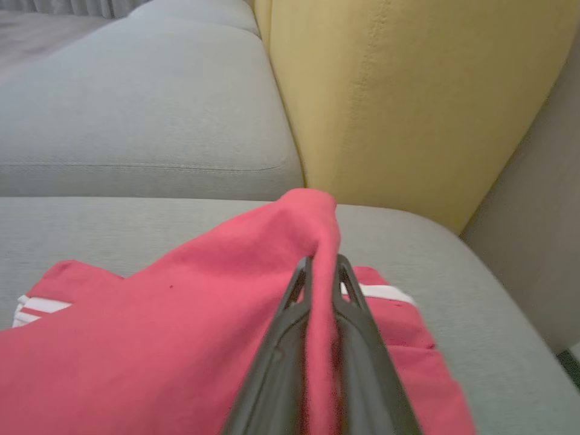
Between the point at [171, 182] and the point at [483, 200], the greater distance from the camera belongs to the point at [483, 200].
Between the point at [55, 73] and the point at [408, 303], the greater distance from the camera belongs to the point at [55, 73].
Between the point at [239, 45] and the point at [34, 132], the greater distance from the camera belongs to the point at [239, 45].
